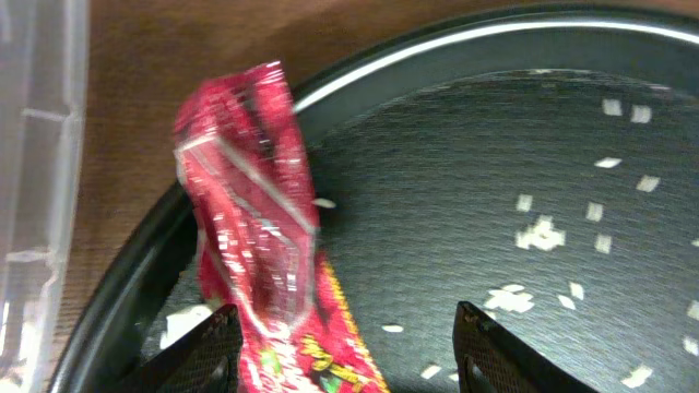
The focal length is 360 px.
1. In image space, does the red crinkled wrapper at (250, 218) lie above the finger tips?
Yes.
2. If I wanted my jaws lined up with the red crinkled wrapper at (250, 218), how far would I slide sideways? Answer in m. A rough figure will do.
0.03 m left.
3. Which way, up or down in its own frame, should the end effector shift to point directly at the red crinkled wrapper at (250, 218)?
Up.
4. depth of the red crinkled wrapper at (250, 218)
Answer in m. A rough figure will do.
0.10 m.
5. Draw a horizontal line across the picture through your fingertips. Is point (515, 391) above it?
No.
